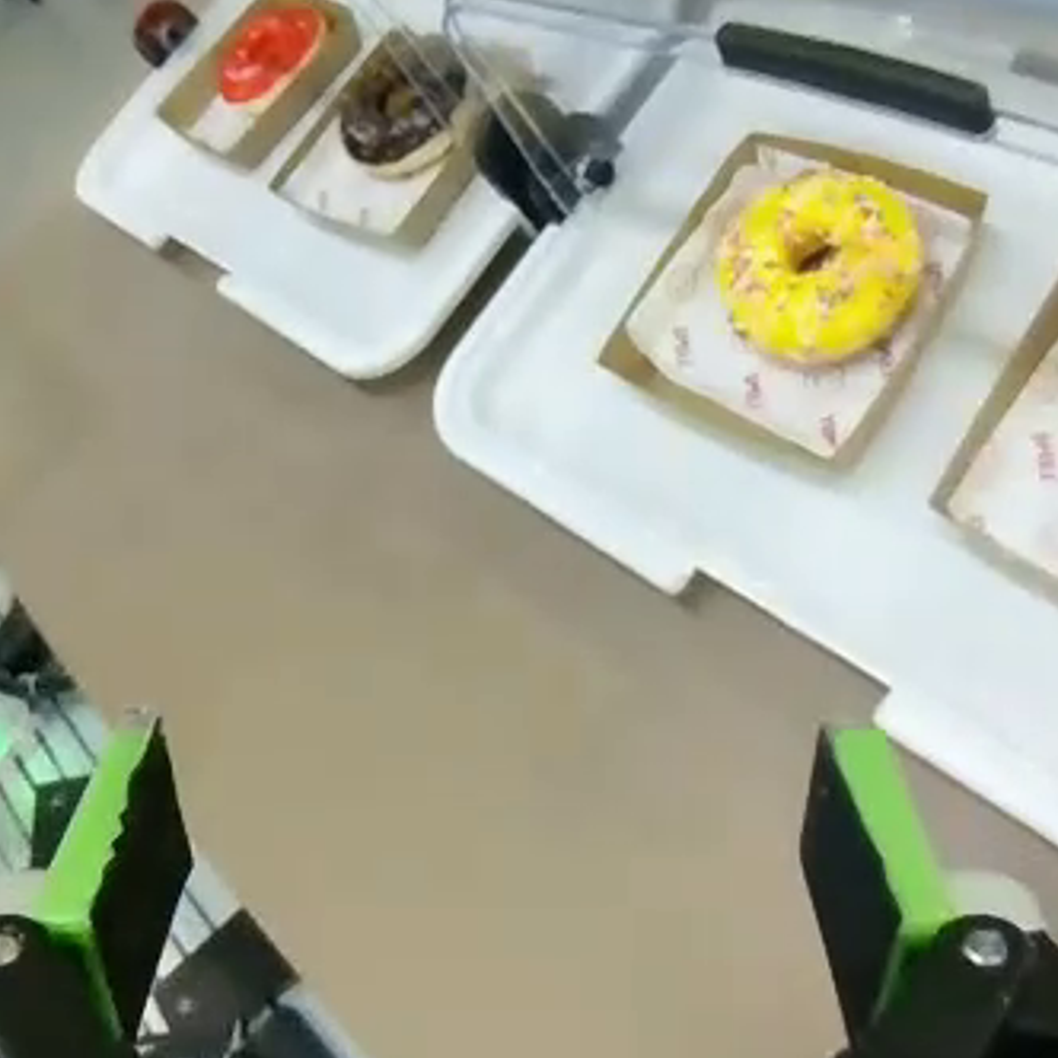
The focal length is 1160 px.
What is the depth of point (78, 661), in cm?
67.0
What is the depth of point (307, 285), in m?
0.699
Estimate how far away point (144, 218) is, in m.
0.822
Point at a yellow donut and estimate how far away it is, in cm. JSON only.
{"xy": [820, 262], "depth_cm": 49.2}
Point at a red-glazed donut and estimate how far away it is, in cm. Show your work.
Pixel: (282, 39)
Endpoints: (221, 97), (311, 7)
Size in the image = sqrt((311 - 221)**2 + (97 - 7)**2) = 127 px
Actual size ~ 9.4 cm
Depth = focal length * actual size / size in the image = 1160 * 9.4 / 127 = 85.9 cm
